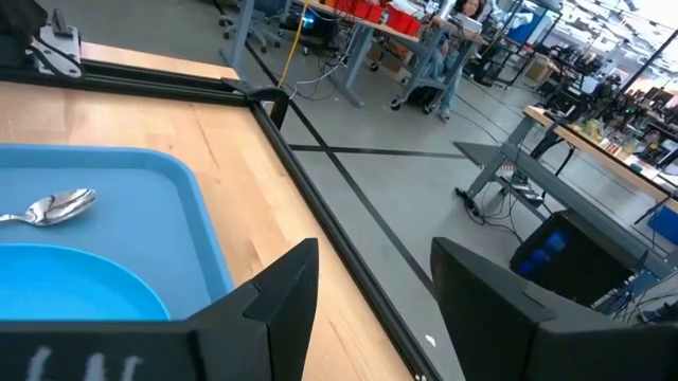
The z-distance from the camera to the point at column 421, row 130 is 3.4 m.
Comparing how far the point at column 254, row 74 and the point at column 140, row 67 are from the camera, the farther is the point at column 254, row 74.
In terms of distance to the camera, between the point at column 314, row 258 and the point at column 388, row 219 the larger belongs to the point at column 388, row 219.
The estimated depth of the point at column 382, row 245 from the camera is 1.8 m.
The distance separating the point at column 382, row 245 and the point at column 254, row 74 is roughly 1.9 m.
Measured in 3D, the distance from the point at column 388, row 219 to the point at column 314, row 258 is 2.0 m.
